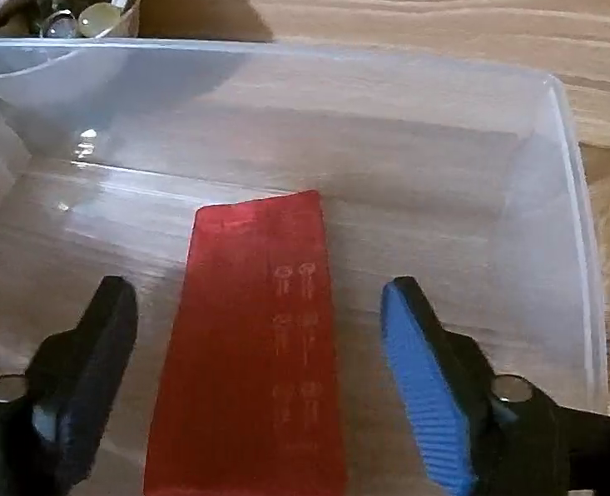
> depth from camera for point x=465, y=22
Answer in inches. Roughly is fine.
Approx. 10 inches
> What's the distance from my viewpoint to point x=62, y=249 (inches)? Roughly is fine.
Approx. 8 inches
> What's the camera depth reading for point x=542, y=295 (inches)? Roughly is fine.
Approx. 6 inches
